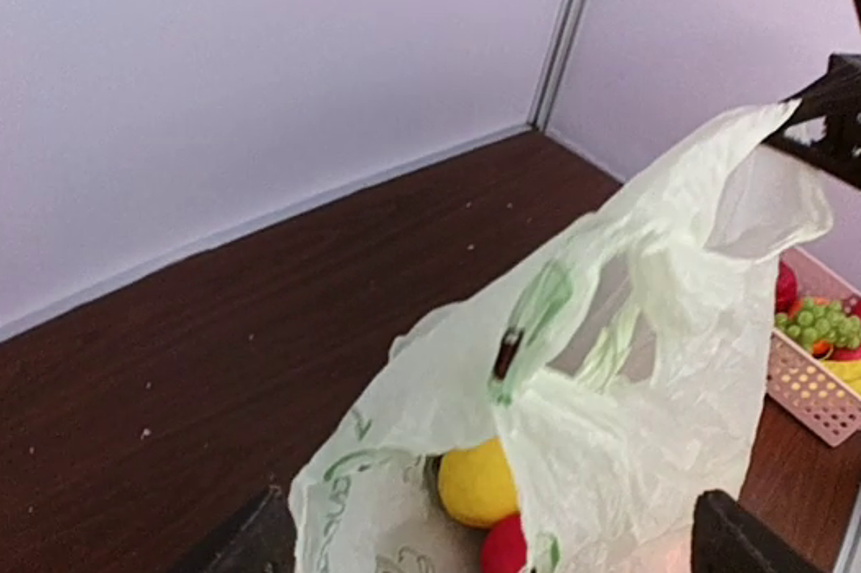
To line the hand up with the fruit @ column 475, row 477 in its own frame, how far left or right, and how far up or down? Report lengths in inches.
left: 0.4, down: 8.5

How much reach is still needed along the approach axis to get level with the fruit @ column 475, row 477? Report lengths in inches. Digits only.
7.9

